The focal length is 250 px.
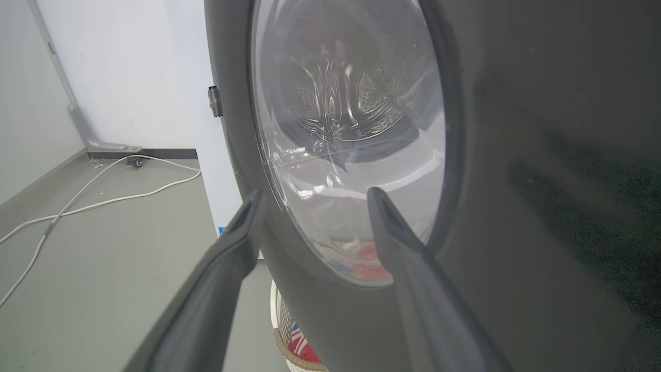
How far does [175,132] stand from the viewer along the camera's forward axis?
106.6 cm

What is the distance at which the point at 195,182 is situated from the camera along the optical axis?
0.982 m

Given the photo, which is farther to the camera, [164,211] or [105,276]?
[164,211]

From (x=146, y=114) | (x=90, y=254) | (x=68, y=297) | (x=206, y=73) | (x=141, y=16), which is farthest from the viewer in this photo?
(x=146, y=114)

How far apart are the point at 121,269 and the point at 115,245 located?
105 mm

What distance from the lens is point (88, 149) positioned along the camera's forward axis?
1.024 meters

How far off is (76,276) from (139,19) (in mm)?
813

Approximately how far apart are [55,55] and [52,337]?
934 millimetres

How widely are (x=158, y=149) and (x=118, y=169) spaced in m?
0.172

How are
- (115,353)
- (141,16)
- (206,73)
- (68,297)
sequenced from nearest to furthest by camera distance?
(206,73)
(115,353)
(68,297)
(141,16)

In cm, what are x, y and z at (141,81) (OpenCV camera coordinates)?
(-70.3, -37.0, 93.4)

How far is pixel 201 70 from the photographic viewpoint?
39.4 cm

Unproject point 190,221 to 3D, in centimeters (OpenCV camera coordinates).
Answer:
(-43.8, 13.6, 80.6)

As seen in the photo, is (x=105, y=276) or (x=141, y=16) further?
(x=141, y=16)

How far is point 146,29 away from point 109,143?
52.2 centimetres

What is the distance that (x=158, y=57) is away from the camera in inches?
35.15

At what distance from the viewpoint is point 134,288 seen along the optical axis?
0.611 m

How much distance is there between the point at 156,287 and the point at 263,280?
0.263m

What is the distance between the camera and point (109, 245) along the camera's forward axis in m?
0.716

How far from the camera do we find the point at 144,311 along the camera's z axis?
22.29 inches

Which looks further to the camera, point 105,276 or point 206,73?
point 105,276

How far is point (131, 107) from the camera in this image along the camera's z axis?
98.6 cm

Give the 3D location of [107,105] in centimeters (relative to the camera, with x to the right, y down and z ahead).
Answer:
(-86.7, -29.3, 96.8)
